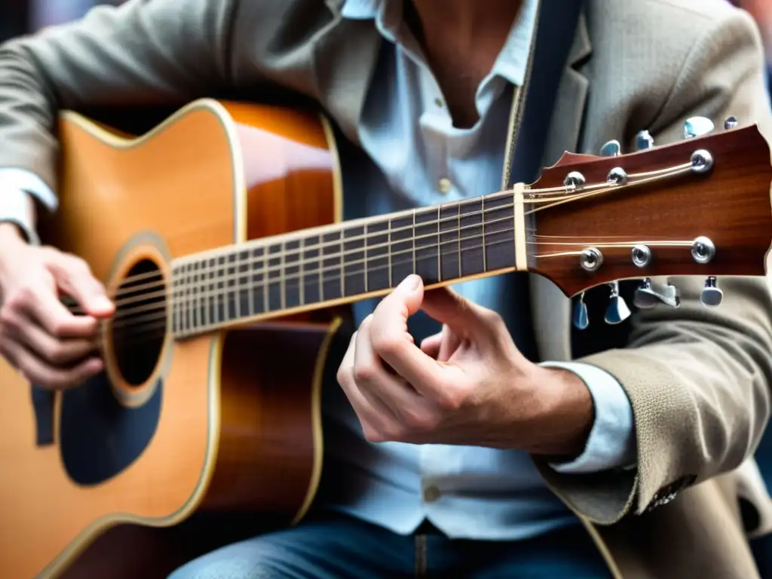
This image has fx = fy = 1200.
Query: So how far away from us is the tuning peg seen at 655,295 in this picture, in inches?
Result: approx. 32.6in
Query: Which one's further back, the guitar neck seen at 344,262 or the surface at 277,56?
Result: the surface at 277,56
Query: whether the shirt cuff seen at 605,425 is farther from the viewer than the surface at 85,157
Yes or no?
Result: no
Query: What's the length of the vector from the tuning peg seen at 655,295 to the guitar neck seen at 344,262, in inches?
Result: approx. 10.4in
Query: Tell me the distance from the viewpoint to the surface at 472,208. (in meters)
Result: approx. 0.881m
